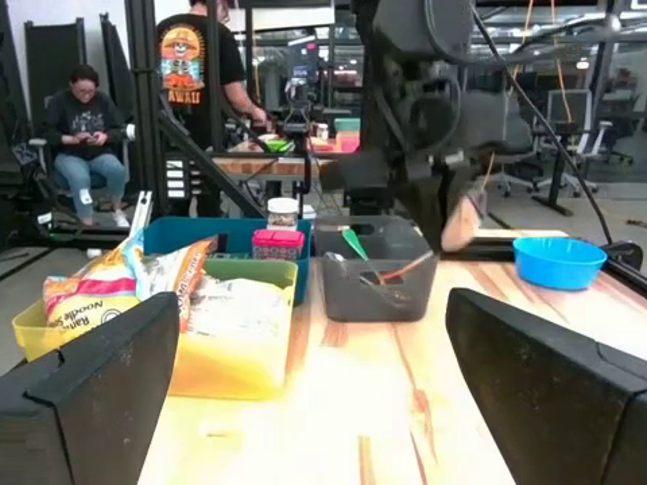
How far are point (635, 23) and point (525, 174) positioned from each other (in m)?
1.62

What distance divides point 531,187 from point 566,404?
507.2 centimetres

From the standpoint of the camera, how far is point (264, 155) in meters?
1.81

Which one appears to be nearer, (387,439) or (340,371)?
(387,439)

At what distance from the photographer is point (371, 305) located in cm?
50.5

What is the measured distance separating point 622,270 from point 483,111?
0.50 meters

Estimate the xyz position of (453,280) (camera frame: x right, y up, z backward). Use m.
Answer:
(0.190, -0.057, -0.671)

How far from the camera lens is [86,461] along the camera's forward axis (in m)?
0.06

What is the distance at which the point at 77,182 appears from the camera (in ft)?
9.97

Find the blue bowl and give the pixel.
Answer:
(560, 259)

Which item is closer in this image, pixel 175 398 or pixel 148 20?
pixel 175 398

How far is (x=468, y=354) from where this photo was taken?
114mm

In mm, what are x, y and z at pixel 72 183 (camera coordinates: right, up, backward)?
(-1839, 430, -3043)

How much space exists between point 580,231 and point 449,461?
355.2 cm

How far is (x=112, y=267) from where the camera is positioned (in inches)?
20.56

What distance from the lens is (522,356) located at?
3.53 inches

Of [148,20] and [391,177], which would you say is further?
[148,20]

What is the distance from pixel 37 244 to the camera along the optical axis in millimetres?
769

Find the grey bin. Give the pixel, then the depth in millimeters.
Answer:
(372, 282), 495 millimeters
